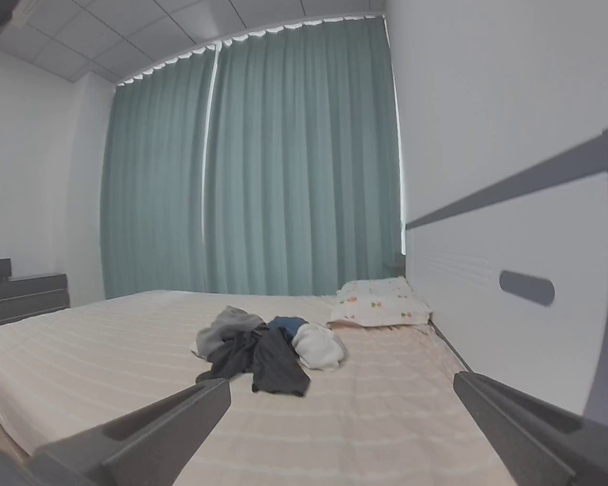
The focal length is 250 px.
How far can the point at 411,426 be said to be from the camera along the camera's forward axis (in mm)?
361

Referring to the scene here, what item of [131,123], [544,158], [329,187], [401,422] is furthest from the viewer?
[131,123]

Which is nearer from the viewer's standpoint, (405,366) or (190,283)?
(405,366)

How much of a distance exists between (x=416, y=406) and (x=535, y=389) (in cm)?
25.3

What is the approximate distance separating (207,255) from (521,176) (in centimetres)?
225.9

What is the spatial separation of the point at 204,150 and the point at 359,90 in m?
1.491

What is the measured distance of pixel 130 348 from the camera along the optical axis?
75.2 cm

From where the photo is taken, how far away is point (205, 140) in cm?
220.1

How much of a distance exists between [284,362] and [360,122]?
1.886 metres

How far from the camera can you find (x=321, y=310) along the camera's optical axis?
125.5 centimetres

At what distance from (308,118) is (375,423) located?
2.118 meters

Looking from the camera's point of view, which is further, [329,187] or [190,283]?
[190,283]

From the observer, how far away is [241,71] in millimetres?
2124

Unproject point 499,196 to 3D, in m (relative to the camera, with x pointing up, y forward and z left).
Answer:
(0.095, 0.380, -0.369)

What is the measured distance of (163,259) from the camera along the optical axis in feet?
7.634

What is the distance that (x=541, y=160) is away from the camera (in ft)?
0.809

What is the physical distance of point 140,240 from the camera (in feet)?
7.910

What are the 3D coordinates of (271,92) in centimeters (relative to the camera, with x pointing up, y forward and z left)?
(134.9, 204.8, 31.5)

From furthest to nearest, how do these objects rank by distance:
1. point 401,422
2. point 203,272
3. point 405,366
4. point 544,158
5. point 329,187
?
point 203,272, point 329,187, point 405,366, point 401,422, point 544,158

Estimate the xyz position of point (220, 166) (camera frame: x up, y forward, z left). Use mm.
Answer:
(688, 2163, 758)

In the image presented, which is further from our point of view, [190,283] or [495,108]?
[190,283]

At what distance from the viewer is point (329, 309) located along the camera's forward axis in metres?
1.265

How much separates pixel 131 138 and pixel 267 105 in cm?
172.3
